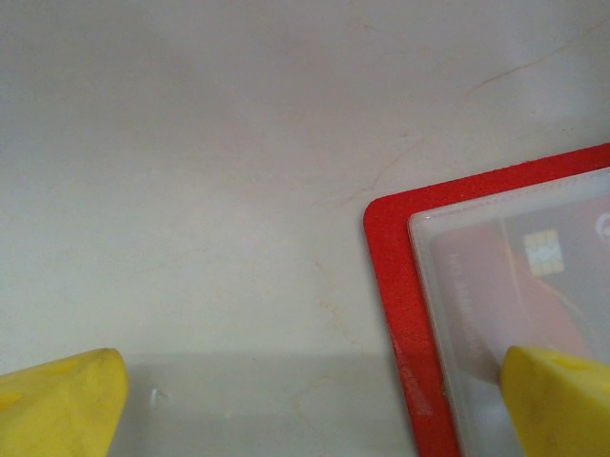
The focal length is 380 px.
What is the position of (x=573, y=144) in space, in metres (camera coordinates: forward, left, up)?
(0.099, -0.072, 0.022)

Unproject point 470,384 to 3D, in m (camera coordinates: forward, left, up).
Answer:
(0.102, -0.045, -0.043)

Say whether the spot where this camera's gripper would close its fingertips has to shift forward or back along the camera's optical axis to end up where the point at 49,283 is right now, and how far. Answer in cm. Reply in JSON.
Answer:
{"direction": "forward", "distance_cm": 1.8}

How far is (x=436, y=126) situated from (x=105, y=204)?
97 mm

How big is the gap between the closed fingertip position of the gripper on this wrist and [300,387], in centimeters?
1.6

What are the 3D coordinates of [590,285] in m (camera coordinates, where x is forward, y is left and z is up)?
(0.099, -0.076, -0.015)

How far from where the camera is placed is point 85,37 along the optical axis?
0.358ft

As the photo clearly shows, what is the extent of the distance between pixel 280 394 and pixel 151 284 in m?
0.05

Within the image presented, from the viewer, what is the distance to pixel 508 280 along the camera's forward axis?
3.97 inches

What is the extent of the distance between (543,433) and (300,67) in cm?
10.6

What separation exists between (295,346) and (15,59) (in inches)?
4.66

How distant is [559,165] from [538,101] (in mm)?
18

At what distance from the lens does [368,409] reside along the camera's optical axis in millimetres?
105

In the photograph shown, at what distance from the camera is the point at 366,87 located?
0.339ft

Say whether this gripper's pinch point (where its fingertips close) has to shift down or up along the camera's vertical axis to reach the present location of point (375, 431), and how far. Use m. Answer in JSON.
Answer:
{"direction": "down", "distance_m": 0.022}

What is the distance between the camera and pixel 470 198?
0.331 feet

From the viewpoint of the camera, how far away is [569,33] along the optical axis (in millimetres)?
99

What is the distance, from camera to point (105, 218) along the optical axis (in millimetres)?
109

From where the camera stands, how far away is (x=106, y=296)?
110mm

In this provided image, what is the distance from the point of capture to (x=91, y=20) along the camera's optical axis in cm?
10.9

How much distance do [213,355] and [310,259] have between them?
4.0cm

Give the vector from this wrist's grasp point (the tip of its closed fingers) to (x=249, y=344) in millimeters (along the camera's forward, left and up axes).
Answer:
(13, 18, 2)
